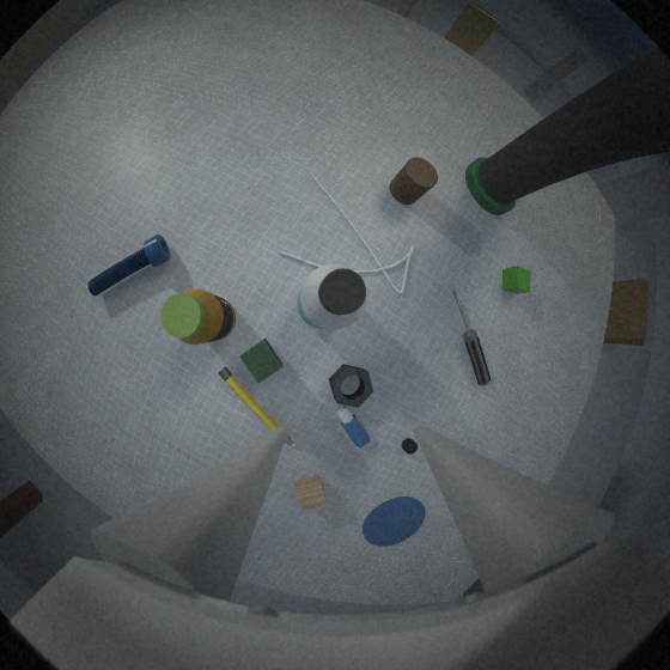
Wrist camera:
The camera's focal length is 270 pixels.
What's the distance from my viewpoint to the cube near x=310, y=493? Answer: It's about 0.251 meters away.
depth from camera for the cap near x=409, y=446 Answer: Maybe 0.287 meters.
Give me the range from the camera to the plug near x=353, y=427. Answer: 0.272 meters.
